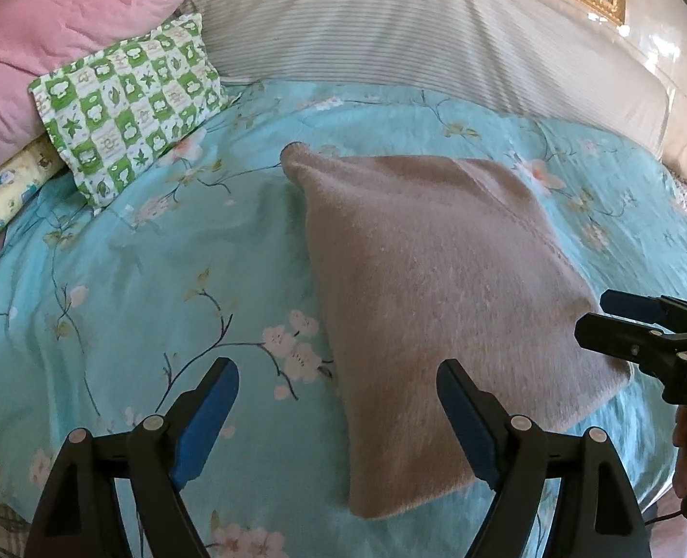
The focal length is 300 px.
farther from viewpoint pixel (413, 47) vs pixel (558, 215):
Pixel (413, 47).
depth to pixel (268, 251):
26.9 cm.
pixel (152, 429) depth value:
6.4 cm.
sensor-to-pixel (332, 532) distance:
13.2 cm.
